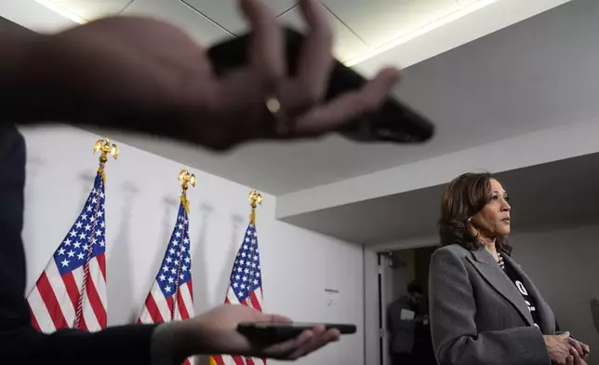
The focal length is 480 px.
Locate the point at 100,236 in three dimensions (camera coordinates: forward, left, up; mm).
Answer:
(2141, 892, -244)

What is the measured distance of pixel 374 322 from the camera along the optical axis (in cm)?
397

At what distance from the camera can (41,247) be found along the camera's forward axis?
2.15 m

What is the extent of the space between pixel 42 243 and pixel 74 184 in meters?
0.32

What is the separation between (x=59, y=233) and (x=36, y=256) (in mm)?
142

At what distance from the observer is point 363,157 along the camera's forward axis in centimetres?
278

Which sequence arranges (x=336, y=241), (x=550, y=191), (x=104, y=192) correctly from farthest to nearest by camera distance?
(x=336, y=241) > (x=550, y=191) > (x=104, y=192)

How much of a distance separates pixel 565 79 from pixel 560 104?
0.72 ft

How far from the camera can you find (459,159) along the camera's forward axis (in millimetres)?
2643

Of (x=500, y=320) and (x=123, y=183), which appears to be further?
(x=123, y=183)

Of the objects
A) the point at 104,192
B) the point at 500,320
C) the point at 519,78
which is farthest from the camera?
the point at 104,192

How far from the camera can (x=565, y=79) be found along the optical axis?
1949 mm

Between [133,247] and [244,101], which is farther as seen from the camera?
[133,247]

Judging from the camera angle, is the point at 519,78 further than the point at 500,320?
Yes

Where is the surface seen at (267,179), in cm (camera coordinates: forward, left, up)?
(310, 21, 2)

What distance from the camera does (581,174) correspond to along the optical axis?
8.09 feet

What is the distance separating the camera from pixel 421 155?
2742mm

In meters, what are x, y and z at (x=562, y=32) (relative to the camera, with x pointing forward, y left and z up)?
(1.65, -0.91, 0.52)

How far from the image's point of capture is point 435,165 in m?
2.74

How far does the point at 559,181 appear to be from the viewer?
2564 millimetres

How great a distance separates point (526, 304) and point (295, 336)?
3.21 feet

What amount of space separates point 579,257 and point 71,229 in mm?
3127

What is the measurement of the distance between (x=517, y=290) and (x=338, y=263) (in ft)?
8.96
